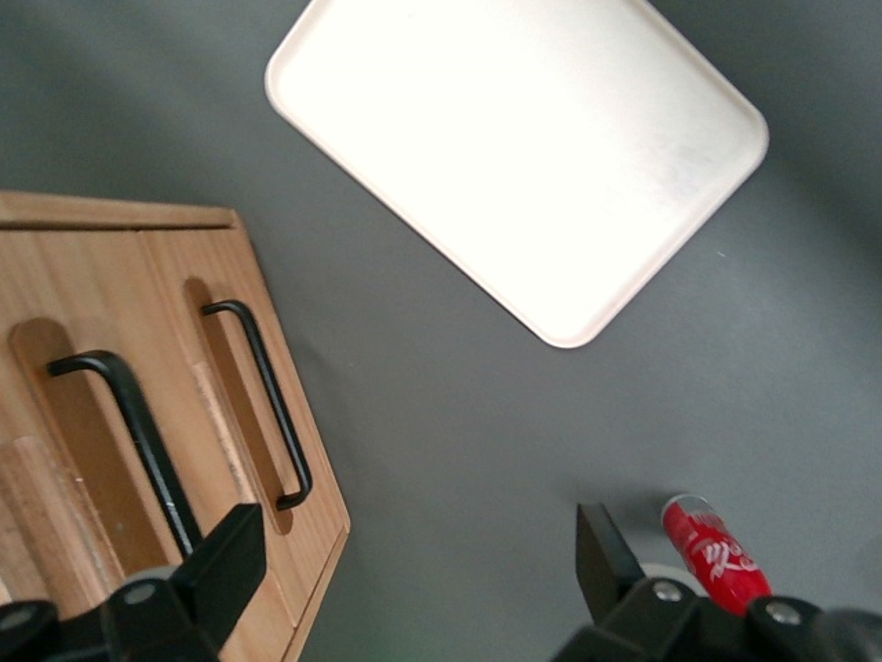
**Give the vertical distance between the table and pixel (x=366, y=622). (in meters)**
0.000 meters

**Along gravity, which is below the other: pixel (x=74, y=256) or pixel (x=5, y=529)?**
Pixel (x=74, y=256)

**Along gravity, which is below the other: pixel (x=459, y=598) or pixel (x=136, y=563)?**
Pixel (x=459, y=598)

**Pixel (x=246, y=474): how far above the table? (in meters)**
0.154 meters

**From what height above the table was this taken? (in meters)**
0.504 meters

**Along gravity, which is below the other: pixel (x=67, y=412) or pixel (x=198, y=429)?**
Pixel (x=198, y=429)

